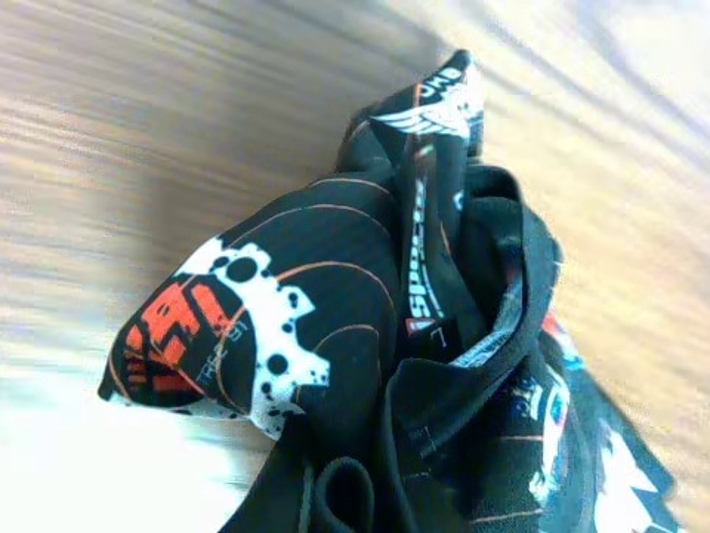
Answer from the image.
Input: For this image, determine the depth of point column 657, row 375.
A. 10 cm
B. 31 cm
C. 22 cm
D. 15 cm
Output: C.
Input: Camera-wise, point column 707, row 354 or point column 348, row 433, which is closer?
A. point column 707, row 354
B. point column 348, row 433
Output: B.
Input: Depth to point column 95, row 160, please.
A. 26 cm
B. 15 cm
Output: B.
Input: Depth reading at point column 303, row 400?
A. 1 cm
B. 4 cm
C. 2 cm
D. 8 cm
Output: D.
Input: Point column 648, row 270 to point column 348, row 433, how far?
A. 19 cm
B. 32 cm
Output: A.
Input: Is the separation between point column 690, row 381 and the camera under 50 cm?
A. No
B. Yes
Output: B.
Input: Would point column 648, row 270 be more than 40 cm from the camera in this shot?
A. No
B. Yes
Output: A.
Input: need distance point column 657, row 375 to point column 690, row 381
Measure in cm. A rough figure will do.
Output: 2 cm
